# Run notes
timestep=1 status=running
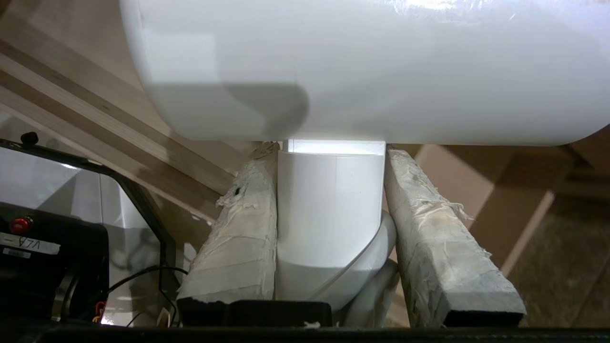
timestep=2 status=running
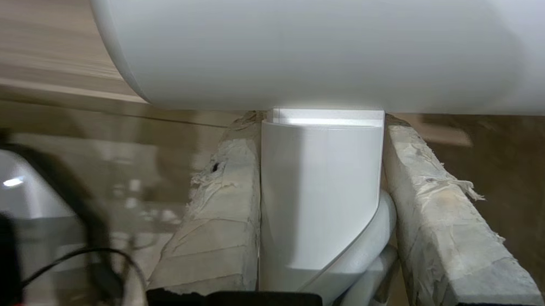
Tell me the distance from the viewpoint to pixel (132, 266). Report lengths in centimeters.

63.2 centimeters

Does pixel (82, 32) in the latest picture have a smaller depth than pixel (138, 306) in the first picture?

Yes

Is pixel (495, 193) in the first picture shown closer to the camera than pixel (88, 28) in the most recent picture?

No

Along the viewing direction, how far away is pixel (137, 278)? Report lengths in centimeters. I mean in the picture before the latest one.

58.1 centimeters

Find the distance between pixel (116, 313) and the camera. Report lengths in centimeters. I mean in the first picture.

57.5 centimeters

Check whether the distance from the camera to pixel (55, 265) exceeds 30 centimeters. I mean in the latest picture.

Yes

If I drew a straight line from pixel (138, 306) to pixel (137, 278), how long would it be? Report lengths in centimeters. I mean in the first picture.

5.5 centimeters

